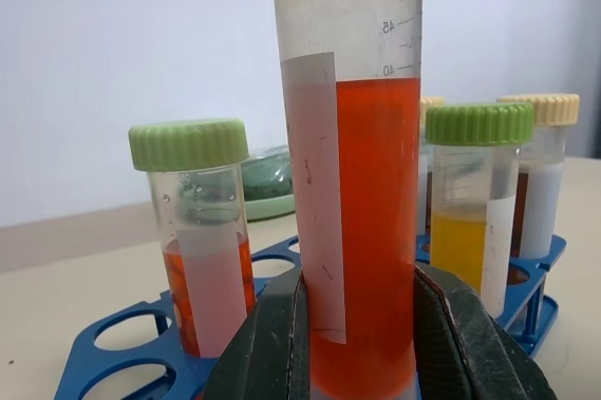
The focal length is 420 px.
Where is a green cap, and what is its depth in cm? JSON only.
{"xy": [185, 146], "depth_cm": 11.5}
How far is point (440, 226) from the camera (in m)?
0.151
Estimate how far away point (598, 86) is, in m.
1.035
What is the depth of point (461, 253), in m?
0.147
